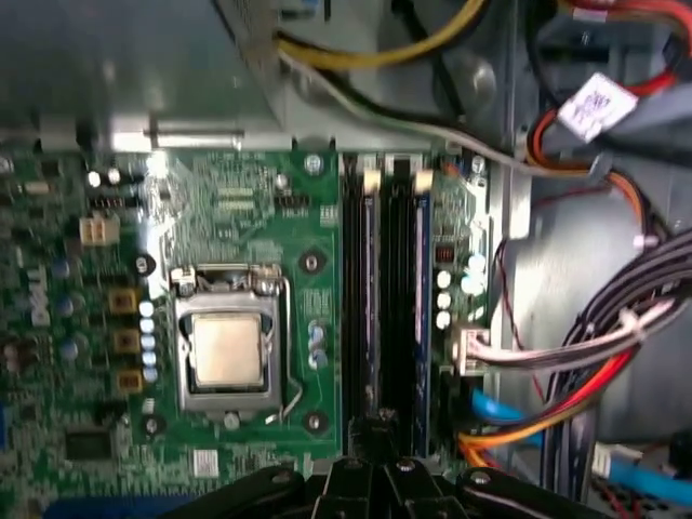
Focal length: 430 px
Prompt: For someone standing behind the camera and looking the same way, is the motherboard near (202, 321) to their right or left?
Response: Left

Prompt: If this photo were rotated 180 degrees, would the processor socket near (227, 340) end up right of centre?
Response: Yes

